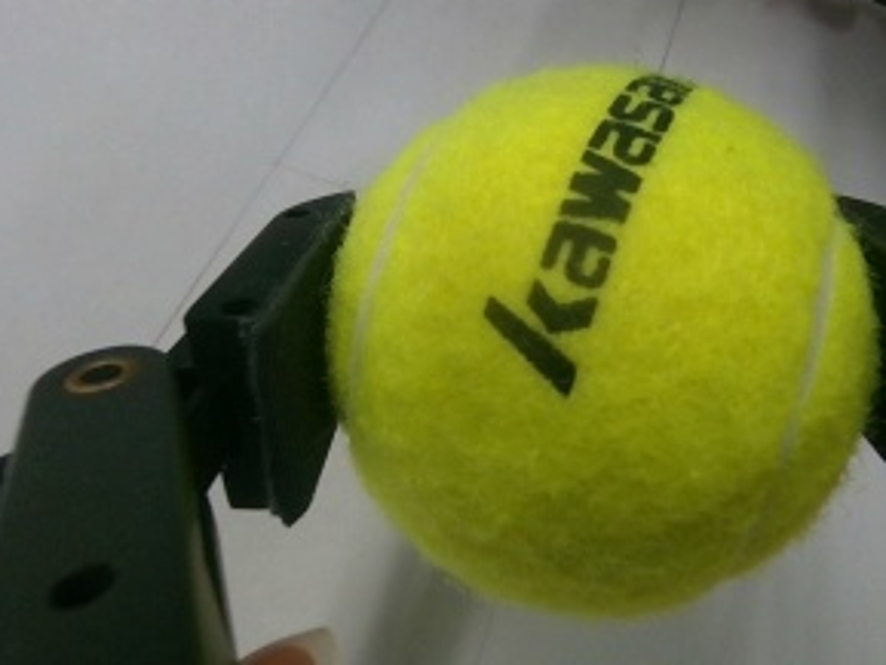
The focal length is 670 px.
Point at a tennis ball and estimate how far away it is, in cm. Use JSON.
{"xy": [605, 353], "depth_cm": 6.7}
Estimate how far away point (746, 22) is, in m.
0.246
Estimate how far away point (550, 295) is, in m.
0.068
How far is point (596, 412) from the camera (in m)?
0.067
